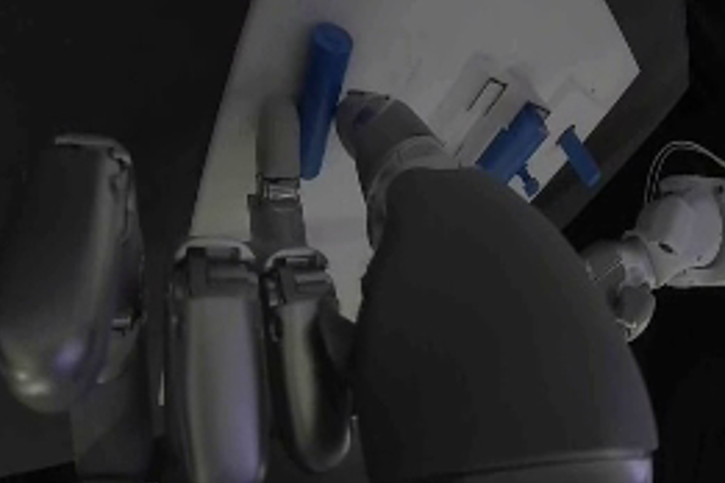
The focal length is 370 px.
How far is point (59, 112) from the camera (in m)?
0.096
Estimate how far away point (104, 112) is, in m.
0.106
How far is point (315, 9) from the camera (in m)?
0.121
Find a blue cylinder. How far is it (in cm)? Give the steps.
Position in the image: (331, 45)
Edge pixels: (305, 175), (334, 26)
Size in pixels = sqrt((334 - 305)**2 + (175 - 26)**2) = 152 px
Physical size ~ 5.3 cm
Depth = focal length * physical size / size in pixels = 370 * 5.3 / 152 = 12.9 cm
